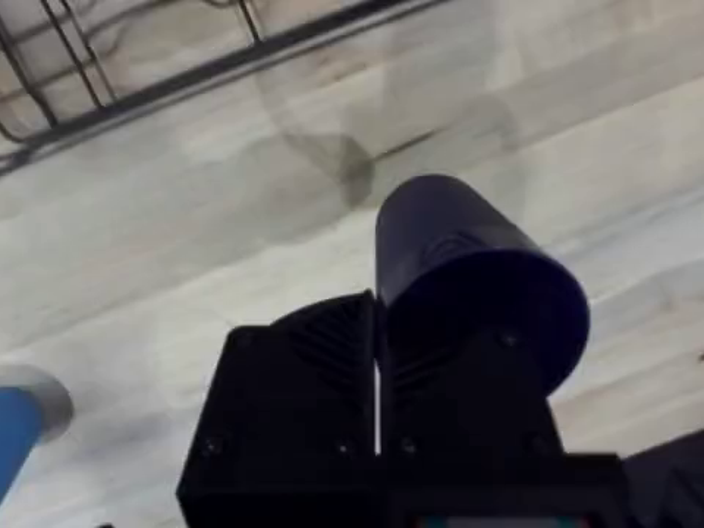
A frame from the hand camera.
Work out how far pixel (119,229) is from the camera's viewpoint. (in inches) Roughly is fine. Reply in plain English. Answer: Relative to the camera, pixel (119,229) sits at a depth of 15 in.
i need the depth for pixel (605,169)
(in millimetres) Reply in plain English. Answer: Measured from the camera, pixel (605,169) is 396 mm away.
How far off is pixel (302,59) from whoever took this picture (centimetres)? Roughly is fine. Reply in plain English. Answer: Relative to the camera, pixel (302,59) sits at a depth of 36 cm.
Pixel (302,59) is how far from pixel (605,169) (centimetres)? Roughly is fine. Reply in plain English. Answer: distance from pixel (605,169) to pixel (302,59) is roughly 24 cm
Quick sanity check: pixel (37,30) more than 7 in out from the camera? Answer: yes
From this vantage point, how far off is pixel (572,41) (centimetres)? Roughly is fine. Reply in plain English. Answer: The estimated depth of pixel (572,41) from the camera is 36 cm.
